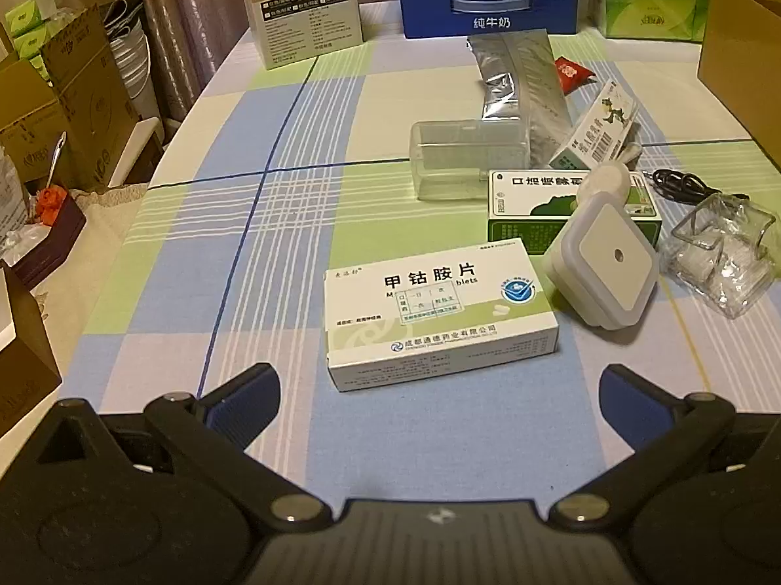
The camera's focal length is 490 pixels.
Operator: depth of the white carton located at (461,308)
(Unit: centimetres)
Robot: Depth: 26.2 cm.
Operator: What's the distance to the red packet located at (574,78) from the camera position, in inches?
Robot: Approximately 18.7 in.
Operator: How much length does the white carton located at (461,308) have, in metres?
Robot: Estimated 0.122 m.
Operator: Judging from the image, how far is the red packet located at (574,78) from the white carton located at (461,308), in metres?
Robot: It's about 0.325 m.
